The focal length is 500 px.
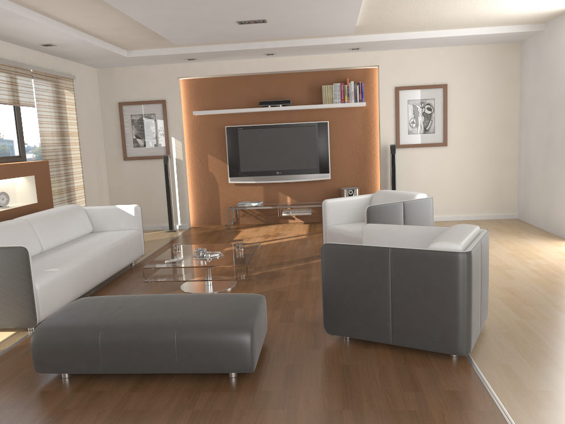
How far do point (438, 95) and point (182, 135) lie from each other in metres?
3.87

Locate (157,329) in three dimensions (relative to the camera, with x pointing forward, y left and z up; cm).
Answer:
(280, 69, -65)

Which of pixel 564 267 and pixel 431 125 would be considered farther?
pixel 431 125

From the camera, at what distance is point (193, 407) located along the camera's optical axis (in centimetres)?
257

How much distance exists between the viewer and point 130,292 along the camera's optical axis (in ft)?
15.1

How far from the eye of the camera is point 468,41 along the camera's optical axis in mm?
6834

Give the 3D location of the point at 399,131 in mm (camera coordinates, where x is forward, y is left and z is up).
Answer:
(7395, -1709, 1175)

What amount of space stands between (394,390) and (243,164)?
5593mm

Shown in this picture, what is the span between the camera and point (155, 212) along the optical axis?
312 inches

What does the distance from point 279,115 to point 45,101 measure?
10.8 ft

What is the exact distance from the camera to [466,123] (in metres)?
7.32

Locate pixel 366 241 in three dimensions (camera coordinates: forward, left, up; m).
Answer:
(3.82, -0.64, -0.22)

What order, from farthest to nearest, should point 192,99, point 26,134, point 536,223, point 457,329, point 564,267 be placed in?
1. point 192,99
2. point 536,223
3. point 26,134
4. point 564,267
5. point 457,329

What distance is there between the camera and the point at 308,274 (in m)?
4.94

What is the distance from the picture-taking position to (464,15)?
5621mm

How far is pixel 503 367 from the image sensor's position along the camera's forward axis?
2831mm

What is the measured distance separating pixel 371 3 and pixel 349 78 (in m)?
2.67

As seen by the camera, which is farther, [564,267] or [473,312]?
[564,267]

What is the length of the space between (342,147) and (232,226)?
82.9 inches

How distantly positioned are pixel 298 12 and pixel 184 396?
12.0 ft

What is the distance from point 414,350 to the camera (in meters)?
3.11

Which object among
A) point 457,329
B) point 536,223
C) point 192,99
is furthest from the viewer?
point 192,99

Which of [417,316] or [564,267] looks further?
[564,267]
